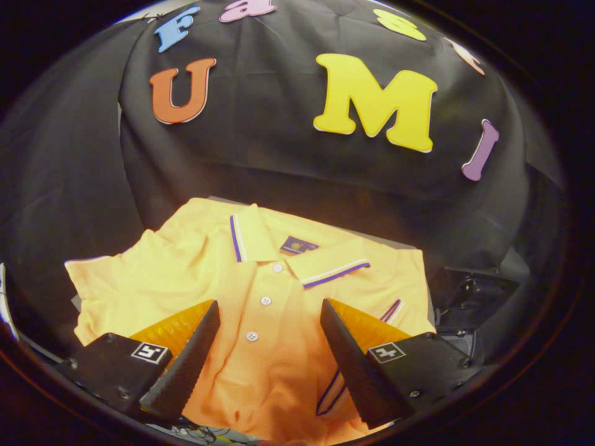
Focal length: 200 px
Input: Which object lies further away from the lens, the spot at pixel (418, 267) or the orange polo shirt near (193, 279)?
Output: the spot at pixel (418, 267)
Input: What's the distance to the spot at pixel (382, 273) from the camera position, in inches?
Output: 7.6 in
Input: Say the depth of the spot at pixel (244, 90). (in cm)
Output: 47.4 cm
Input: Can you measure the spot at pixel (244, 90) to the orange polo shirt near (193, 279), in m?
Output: 0.626 m
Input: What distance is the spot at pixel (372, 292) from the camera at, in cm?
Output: 17.1 cm
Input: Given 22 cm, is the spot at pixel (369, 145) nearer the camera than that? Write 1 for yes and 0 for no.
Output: 0
